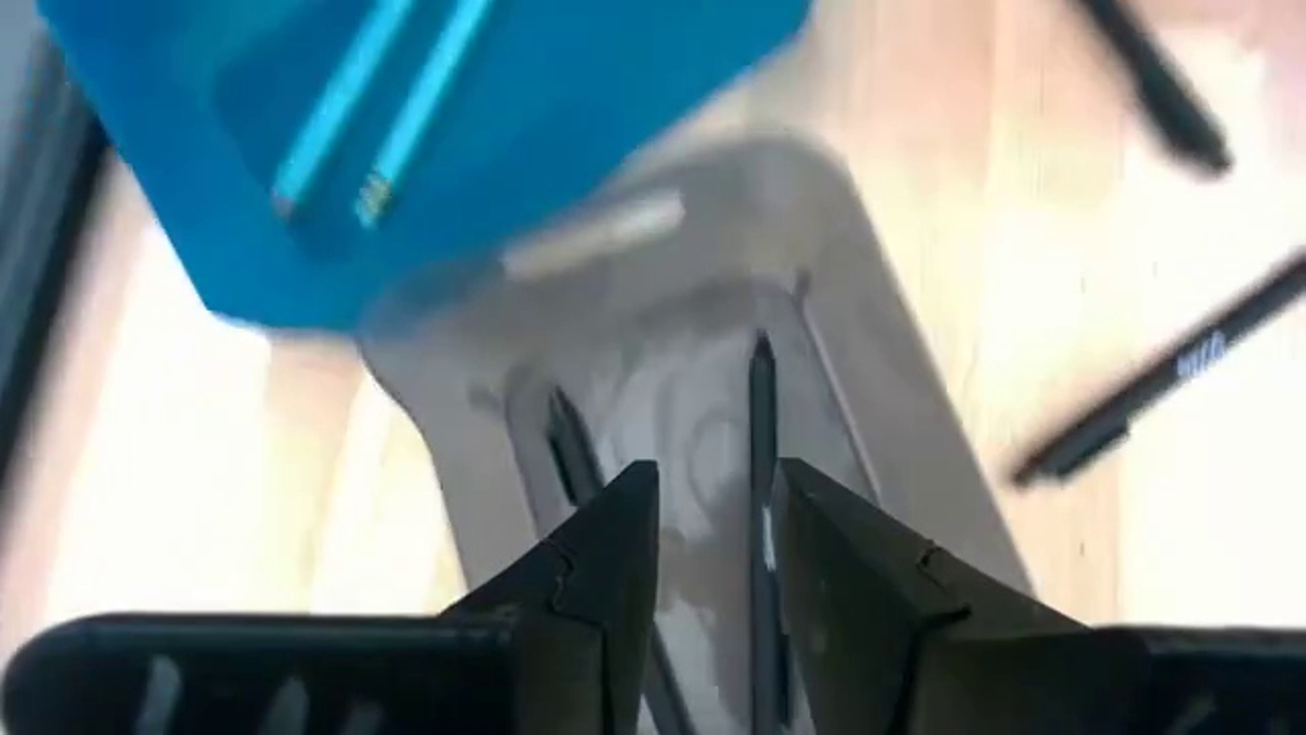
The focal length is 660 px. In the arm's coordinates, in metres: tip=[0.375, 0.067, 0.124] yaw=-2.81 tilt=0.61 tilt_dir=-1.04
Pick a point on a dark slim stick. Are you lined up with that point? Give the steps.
Dark slim stick: at (768, 666)
Spot straight below the gripper: (740, 517)
Offset right in the image ≈ 0.007 m
Offset up in the image ≈ -0.050 m
Image right, in the arm's axes = (cos(yaw), sin(yaw)) = (cos(-2.81), sin(-2.81)) = (-0.946, -0.326)
Image up, in the arm's axes = (-sin(yaw), cos(yaw)) = (0.326, -0.946)
Move = offset right × image right + offset up × image up = 0.007 × (-0.946, -0.326) + (-0.050) × (0.326, -0.946) = (-0.023, 0.045) m
Target = tip + move = (0.375, 0.067) + (-0.023, 0.045) = (0.352, 0.112) m
Length of the move = √((-0.023)² + 0.045²) = 0.051 m
Lined up (within 0.02 m)? 0.051 ≥ 0.02, so no
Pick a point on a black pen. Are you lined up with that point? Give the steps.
Black pen: at (1098, 429)
Spot straight below the gripper: (740, 517)
Offset right in the image ≈ 0.120 m
Offset up in the image ≈ 0.027 m
Image right, in the arm's axes = (cos(yaw), sin(yaw)) = (cos(-2.81), sin(-2.81)) = (-0.946, -0.326)
Image up, in the arm's axes = (-sin(yaw), cos(yaw)) = (0.326, -0.946)
Move = offset right × image right + offset up × image up = 0.120 × (-0.946, -0.326) + 0.027 × (0.326, -0.946) = (-0.105, -0.065) m
Target = tip + move = (0.375, 0.067) + (-0.105, -0.065) = (0.270, 0.002) m
Length of the move = √((-0.105)² + (-0.065)²) = 0.123 m
Lined up (within 0.02 m)? 0.123 ≥ 0.02, so no
